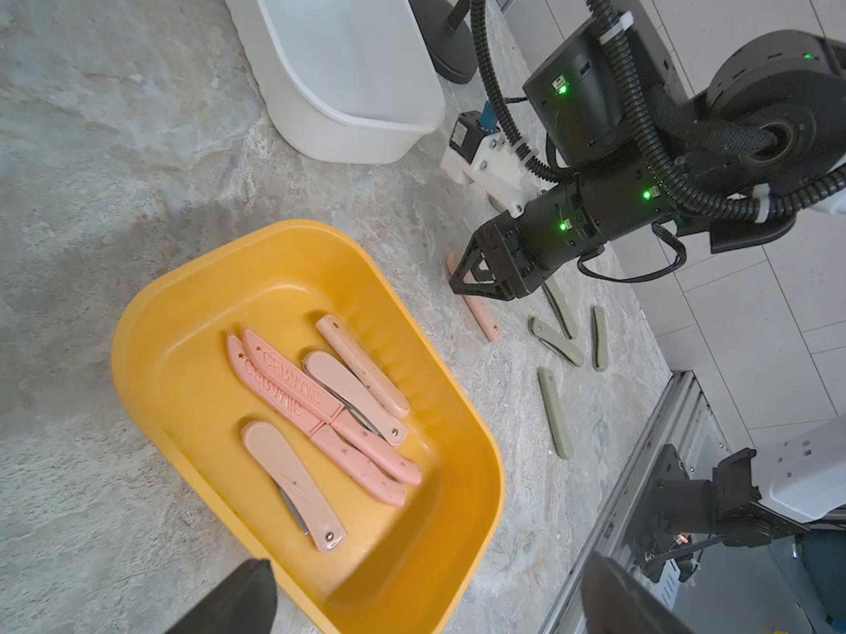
**What is the distance that the fingertips are from the white storage box @ (350, 138)? (in cm) Use a full sentence.**
The white storage box @ (350, 138) sits 30.5 cm from the gripper's fingertips.

**Aligning with the yellow storage box @ (185, 281). Lateral correction? Vertical correction? (in cm) Use a full sentence.**
You point straight at the yellow storage box @ (185, 281) after moving 12.7 cm left and 3.0 cm up.

**From the camera, how far is the yellow storage box @ (185, 281)? (in cm) Use a full sentence.**
The yellow storage box @ (185, 281) sits 19.4 cm from the camera.

